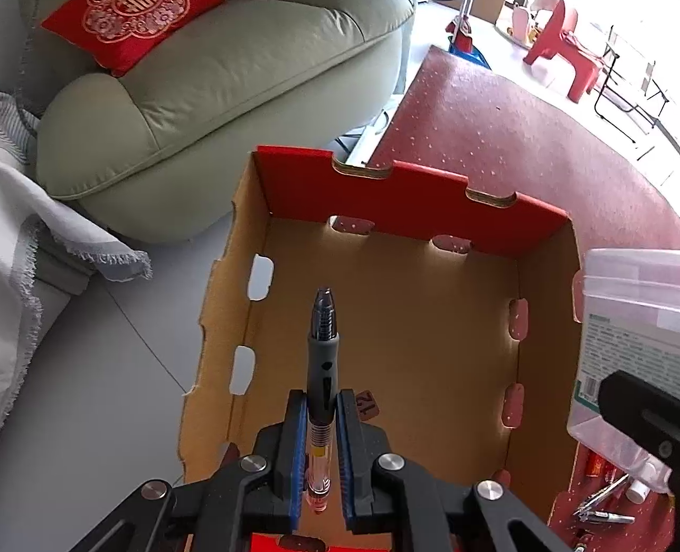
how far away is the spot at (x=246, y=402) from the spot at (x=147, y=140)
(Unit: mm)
513

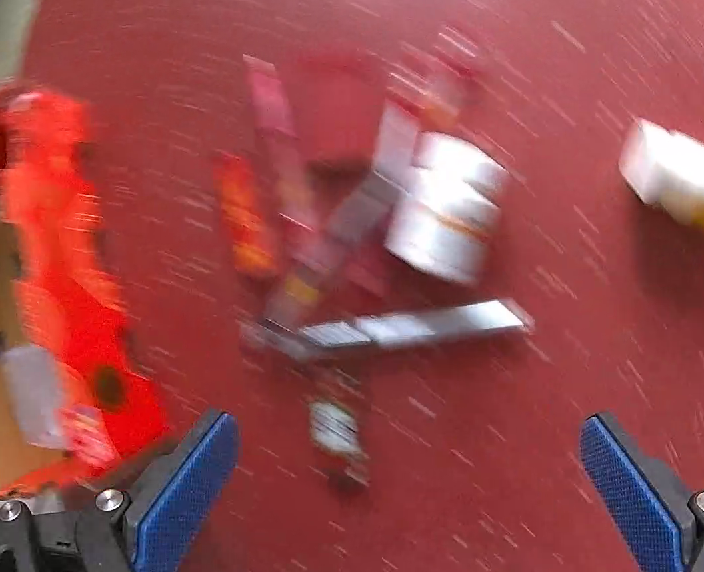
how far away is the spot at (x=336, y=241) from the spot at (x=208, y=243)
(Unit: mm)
89

